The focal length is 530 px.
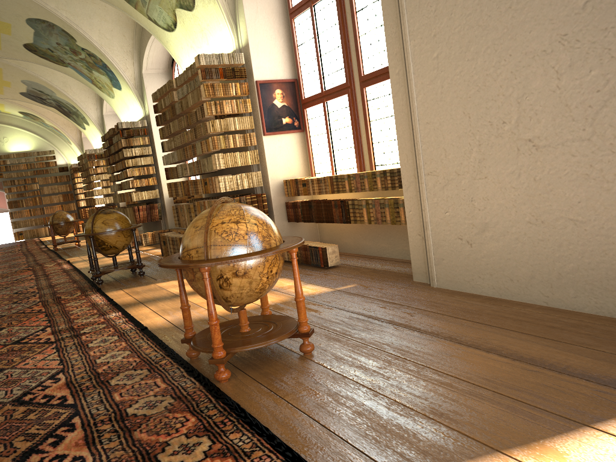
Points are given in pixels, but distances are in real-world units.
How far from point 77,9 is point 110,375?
13.0m

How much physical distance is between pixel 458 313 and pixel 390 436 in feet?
7.87

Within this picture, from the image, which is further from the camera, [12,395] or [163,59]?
[163,59]

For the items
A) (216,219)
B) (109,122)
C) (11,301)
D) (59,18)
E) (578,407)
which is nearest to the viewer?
(578,407)

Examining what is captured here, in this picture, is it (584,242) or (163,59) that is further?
(163,59)

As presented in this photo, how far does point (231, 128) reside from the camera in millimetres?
9581

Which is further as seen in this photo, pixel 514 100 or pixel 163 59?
pixel 163 59

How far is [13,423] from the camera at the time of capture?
393cm

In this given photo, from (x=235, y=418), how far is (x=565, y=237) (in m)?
3.24

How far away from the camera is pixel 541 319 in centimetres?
468

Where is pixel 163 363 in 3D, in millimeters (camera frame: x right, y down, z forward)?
(-1316, 1110, 4852)

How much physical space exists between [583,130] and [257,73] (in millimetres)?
6617

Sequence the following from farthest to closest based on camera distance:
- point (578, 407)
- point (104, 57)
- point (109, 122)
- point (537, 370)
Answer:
point (109, 122), point (104, 57), point (537, 370), point (578, 407)

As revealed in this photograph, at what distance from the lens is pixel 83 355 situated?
18.0 ft

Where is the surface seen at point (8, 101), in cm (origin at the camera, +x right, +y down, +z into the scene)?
(-1510, -706, 2686)

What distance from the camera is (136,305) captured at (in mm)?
7732

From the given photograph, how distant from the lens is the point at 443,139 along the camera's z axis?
228 inches

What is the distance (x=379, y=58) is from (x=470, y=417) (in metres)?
6.11

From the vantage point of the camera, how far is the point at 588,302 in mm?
4649

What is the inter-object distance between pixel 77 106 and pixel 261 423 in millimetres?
22705

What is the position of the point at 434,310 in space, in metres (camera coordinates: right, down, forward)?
(1.28, 0.69, 5.41)

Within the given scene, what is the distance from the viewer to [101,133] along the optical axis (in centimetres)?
2357

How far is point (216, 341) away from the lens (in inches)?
165
